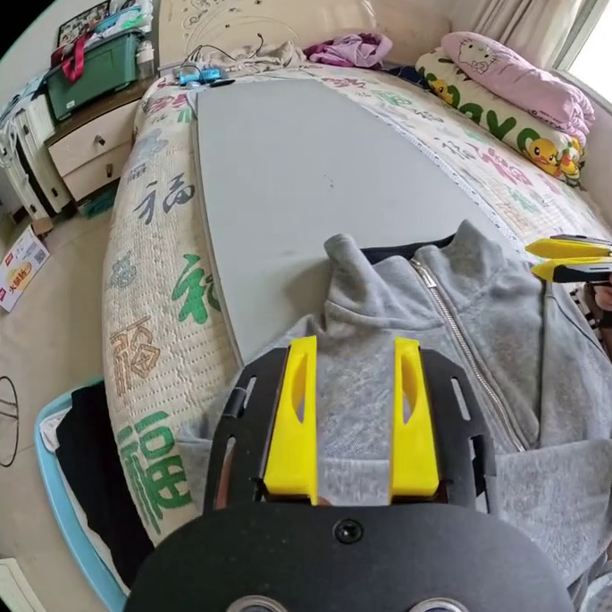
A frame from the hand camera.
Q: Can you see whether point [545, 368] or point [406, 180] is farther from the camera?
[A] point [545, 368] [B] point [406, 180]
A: [B] point [406, 180]
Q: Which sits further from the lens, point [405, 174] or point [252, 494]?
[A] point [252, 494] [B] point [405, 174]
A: [B] point [405, 174]
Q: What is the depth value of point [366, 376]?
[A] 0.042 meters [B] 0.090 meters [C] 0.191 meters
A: [C] 0.191 meters
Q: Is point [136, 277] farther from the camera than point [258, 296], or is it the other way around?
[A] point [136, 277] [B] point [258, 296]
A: [A] point [136, 277]
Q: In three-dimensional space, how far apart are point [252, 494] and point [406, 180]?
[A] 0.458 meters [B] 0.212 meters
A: [A] 0.458 meters
